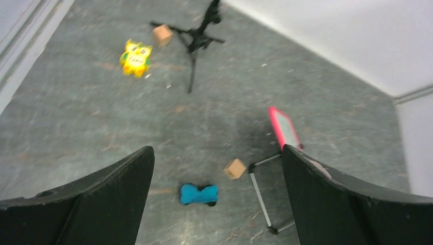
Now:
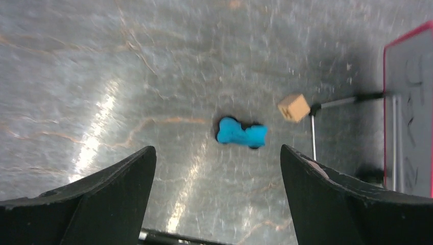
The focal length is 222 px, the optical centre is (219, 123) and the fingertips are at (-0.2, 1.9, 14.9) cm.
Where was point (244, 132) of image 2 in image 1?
[201, 193]
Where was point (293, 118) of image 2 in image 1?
[236, 177]
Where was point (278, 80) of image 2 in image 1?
[220, 152]
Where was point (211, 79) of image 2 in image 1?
[171, 160]
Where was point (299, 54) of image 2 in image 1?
[231, 132]
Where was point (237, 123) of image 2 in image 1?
[193, 186]
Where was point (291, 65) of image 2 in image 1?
[227, 140]
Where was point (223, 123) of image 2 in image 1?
[183, 188]
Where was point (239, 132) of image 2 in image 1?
[197, 193]
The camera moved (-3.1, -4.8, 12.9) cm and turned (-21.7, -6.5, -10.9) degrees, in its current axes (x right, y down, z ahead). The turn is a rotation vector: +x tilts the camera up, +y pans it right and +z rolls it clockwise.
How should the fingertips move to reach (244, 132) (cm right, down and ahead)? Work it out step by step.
Match in image 1: (201, 193)
Lens distortion: small
With the camera's turn undone = (201, 193) rotated by (21.7, 6.5, 10.9) degrees = (222, 105)
Disparity in y = 105 − 132 = -27 px
Pixels from centre = 105 − 123 = -18 px
Depth = (focal length × move down − pixels from centre × move ahead) / disparity = (222 × (-4.8) − (-18) × 12.9) / (-27) = (-1065.6 − (-232.2)) / (-27) = -833.4 / (-27) = 30.9 cm
Right of the camera = (x − centre x) × depth / focal length = (244 − 219) × 30.9 / 222 = 3.5 cm
Down from the camera = (y − centre y) × depth / focal length = (132 − 123) × 30.9 / 222 = 1.3 cm
From the fingertips = (right, down, depth) − fingertips = (3.5, 1.3, 30.9) − (-0.2, 1.9, 14.9) = (3.7, -0.6, 16.0) cm
Between the fingers? no
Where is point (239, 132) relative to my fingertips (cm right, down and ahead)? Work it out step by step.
Match in image 1: (197, 193)
Lens distortion: small
With the camera's turn undone = (197, 193) rotated by (21.7, 6.5, 10.9) degrees = (218, 104)
Disparity in y = 104 − 132 = -28 px
Pixels from centre = 104 − 123 = -19 px
Depth = (focal length × move down − pixels from centre × move ahead) / disparity = (222 × (-4.8) − (-19) × 12.9) / (-28) = (-1065.6 − (-245.1)) / (-28) = -820.5 / (-28) = 29.3 cm
Right of the camera = (x − centre x) × depth / focal length = (239 − 219) × 29.3 / 222 = 2.6 cm
Down from the camera = (y − centre y) × depth / focal length = (132 − 123) × 29.3 / 222 = 1.2 cm
From the fingertips = (right, down, depth) − fingertips = (2.6, 1.2, 29.3) − (-0.2, 1.9, 14.9) = (2.8, -0.7, 14.4) cm
Between the fingers? no
